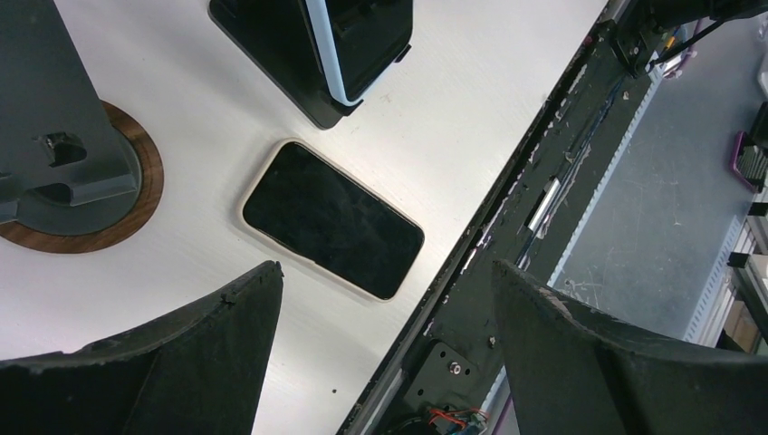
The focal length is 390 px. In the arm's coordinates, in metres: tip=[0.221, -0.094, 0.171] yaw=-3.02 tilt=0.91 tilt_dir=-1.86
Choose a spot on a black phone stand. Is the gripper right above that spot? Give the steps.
Black phone stand: pixel (267, 26)
Where the gripper would land: (290, 231)
Error right in the picture ≈ -0.013 m
Error up in the picture ≈ 0.144 m
Picture right, in the arm's axes = (cos(yaw), sin(yaw)) = (cos(-3.02), sin(-3.02)) = (-0.993, -0.121)
Picture up, in the arm's axes = (-sin(yaw), cos(yaw)) = (0.121, -0.993)
Move = error right · picture right + error up · picture up = -0.013 · (-0.993, -0.121) + 0.144 · (0.121, -0.993) = (0.030, -0.141) m
New position = tip + move = (0.221, -0.094) + (0.030, -0.141) = (0.251, -0.235) m
Distance to move = √(0.030² + (-0.141)²) = 0.144 m
Lined up (within 0.02 m)? 0.144 ≥ 0.02, so no
